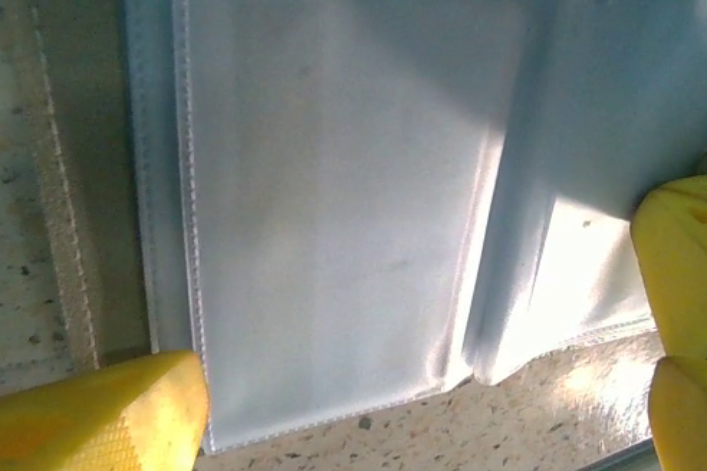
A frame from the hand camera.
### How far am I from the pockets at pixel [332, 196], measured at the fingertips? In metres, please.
About 0.036 m

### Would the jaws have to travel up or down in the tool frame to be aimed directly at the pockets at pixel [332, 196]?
Up

